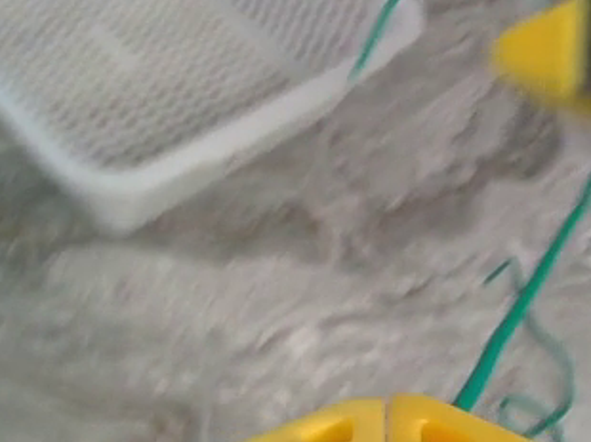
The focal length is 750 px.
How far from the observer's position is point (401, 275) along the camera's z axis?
481mm

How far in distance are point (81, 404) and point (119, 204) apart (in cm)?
10.3

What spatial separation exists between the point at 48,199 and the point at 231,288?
123mm

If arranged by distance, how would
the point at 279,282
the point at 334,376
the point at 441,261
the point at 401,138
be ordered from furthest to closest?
the point at 401,138 > the point at 441,261 > the point at 279,282 > the point at 334,376

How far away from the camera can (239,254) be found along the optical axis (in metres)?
0.467

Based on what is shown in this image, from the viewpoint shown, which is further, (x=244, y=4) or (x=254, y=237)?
(x=244, y=4)

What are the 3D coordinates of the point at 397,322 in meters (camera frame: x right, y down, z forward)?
(0.063, 0.062, 0.459)

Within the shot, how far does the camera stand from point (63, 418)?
1.292ft

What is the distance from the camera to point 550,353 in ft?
1.526

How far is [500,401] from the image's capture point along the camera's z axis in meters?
0.441

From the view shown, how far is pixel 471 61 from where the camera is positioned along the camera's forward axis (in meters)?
0.621

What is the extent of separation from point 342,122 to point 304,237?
109 mm

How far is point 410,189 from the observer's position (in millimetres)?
524

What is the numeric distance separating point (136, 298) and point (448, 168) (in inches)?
9.50

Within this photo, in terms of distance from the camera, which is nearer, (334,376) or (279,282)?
(334,376)

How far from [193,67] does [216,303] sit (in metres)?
0.189

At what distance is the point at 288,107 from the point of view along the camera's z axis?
0.404m

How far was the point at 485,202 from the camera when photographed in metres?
0.530

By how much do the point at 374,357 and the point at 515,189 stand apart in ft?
0.606

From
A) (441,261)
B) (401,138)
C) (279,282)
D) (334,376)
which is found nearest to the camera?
(334,376)

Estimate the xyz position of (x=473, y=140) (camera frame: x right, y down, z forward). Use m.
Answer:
(0.138, -0.062, 0.565)

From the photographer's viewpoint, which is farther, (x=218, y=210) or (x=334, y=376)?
(x=218, y=210)

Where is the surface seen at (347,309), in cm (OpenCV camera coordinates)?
(3.3, 5.3, 45.8)
